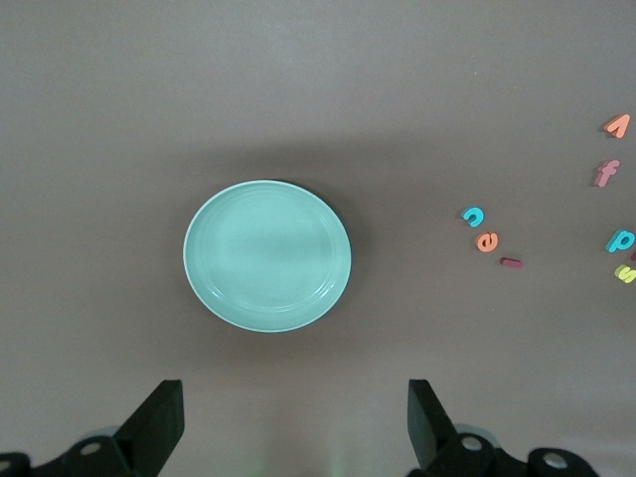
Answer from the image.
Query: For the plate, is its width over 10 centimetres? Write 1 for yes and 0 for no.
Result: 1
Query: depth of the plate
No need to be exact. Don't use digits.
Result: Forty-seven centimetres.
